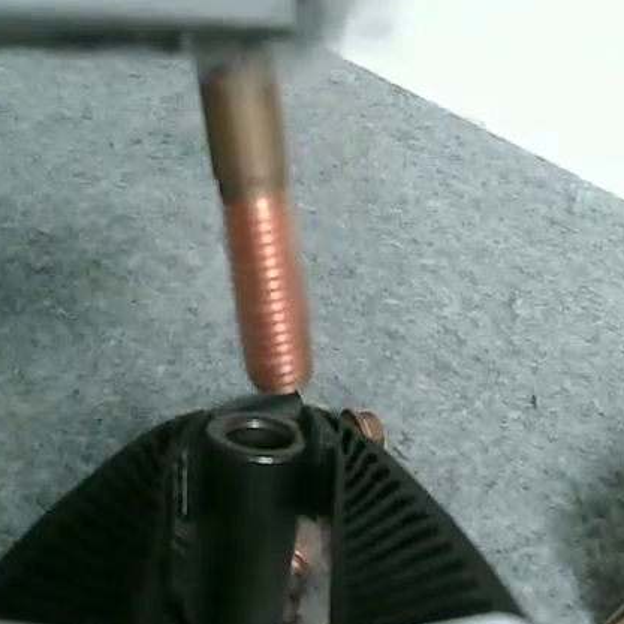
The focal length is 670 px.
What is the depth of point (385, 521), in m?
0.10
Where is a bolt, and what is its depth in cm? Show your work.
Location: (259, 285)
Edge pixels: (233, 54), (288, 392)
Apparent size = √((288 − 233)² + (392 − 54)²) = 342 px
Physical size ≈ 4.8 cm
Depth = focal length × physical size ÷ apparent size = 670 × 4.8 ÷ 342 = 9.4 cm
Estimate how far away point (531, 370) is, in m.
0.29
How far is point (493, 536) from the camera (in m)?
0.23
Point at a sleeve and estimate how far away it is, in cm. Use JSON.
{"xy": [249, 517], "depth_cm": 10.6}
